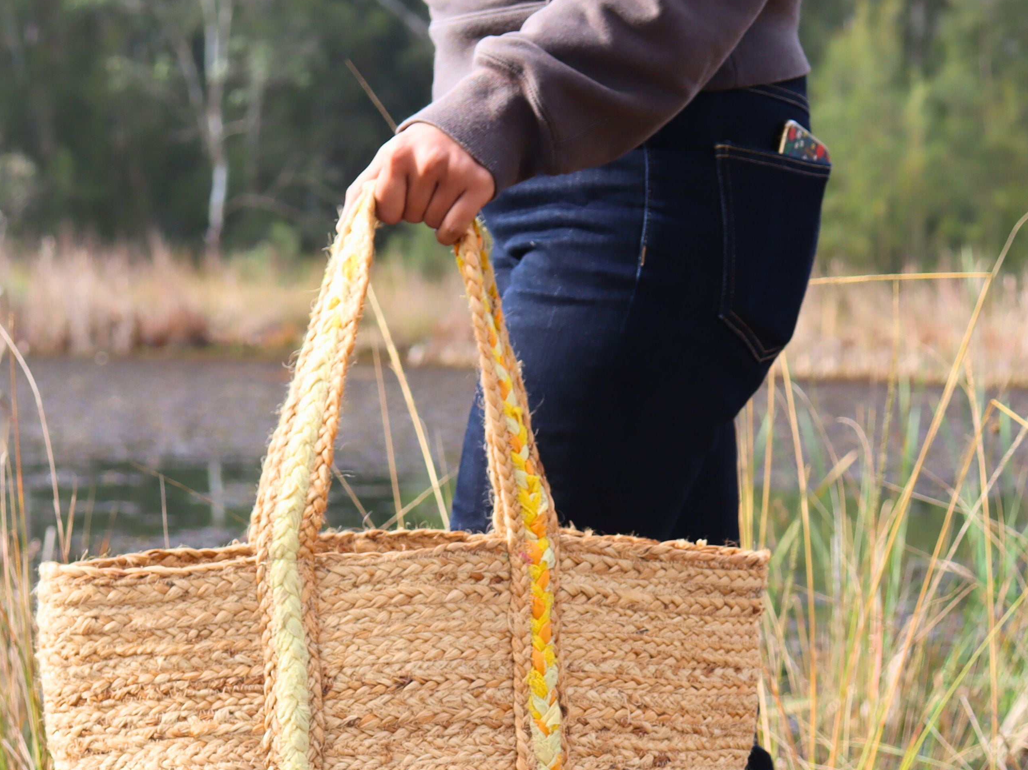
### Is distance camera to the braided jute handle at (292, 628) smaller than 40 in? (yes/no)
No.

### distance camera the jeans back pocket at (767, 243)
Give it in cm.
156.2 cm.

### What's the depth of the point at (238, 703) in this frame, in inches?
52.6 in.

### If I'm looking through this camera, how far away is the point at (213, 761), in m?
1.336 m.

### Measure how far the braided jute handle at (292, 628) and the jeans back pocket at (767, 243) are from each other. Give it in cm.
47.7 cm.

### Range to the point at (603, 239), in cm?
154.0 cm.

